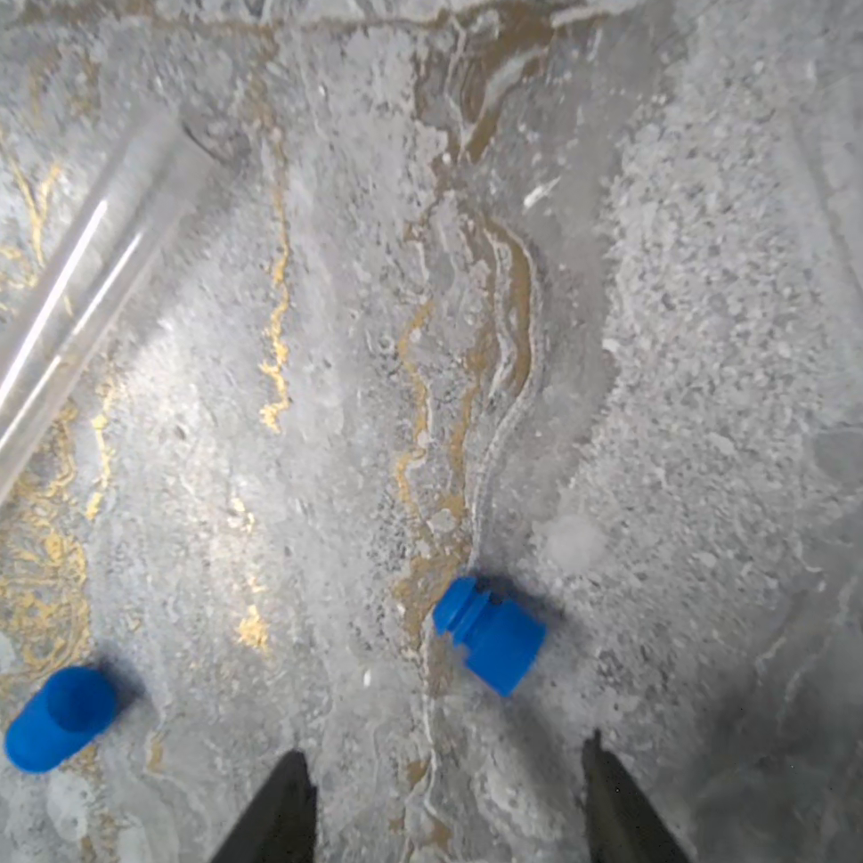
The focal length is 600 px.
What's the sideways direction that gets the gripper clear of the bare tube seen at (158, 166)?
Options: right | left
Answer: right
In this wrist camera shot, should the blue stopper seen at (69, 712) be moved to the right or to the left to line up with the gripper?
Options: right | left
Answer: right
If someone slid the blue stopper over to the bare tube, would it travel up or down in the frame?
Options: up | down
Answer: up
